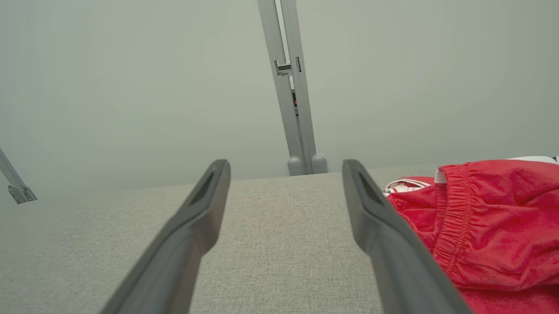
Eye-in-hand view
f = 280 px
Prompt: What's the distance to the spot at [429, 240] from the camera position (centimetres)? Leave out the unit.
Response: 23.6

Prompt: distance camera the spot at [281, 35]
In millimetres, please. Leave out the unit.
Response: 600

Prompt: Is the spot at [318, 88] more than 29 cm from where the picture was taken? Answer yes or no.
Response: Yes

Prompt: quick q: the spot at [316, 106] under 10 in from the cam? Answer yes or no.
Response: No

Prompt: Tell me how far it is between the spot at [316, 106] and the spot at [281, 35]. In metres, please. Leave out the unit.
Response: 0.177

